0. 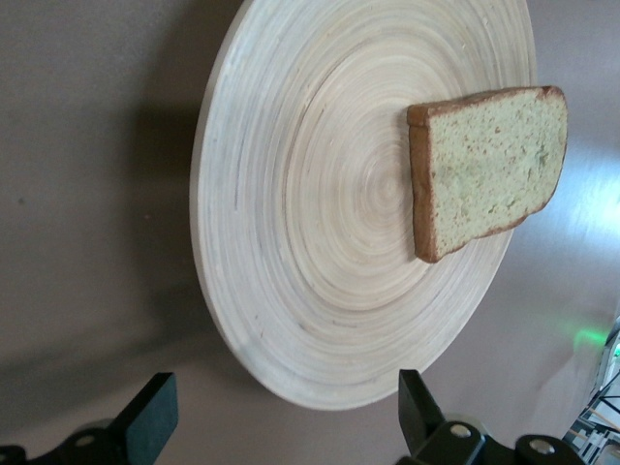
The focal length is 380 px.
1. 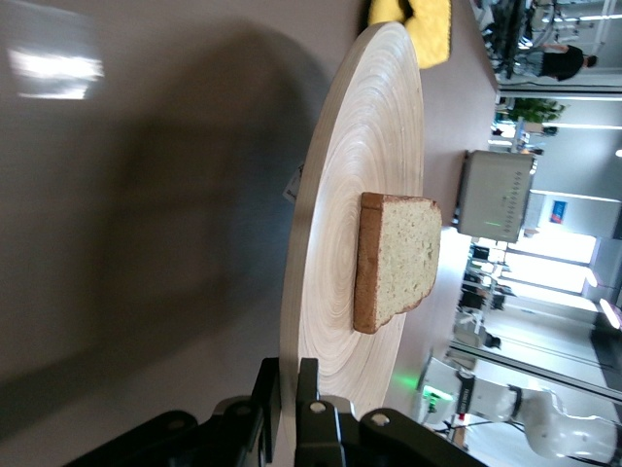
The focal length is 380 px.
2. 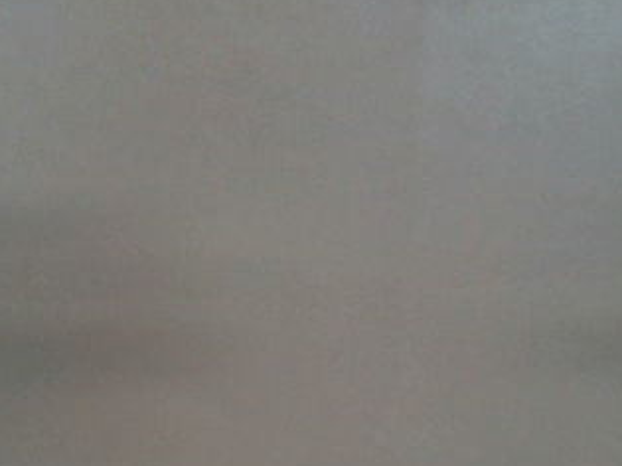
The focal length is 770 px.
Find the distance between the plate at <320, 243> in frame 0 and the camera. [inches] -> 9.2
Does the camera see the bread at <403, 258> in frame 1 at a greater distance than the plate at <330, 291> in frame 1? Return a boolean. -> True
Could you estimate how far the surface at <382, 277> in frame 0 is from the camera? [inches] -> 11.2
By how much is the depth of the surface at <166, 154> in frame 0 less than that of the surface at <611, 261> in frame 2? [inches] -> 14.1
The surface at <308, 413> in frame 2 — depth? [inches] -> 21.4
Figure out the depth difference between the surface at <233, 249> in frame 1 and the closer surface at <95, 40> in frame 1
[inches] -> 3.9
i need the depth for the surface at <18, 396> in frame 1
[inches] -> 5.7
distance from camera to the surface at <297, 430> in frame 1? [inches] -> 4.2
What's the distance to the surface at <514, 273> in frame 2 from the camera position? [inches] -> 21.0
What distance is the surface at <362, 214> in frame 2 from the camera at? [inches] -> 20.5
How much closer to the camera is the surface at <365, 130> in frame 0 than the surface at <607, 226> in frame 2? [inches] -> 11.6
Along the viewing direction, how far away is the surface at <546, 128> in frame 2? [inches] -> 20.4
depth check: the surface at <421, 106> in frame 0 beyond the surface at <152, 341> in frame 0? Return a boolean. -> True
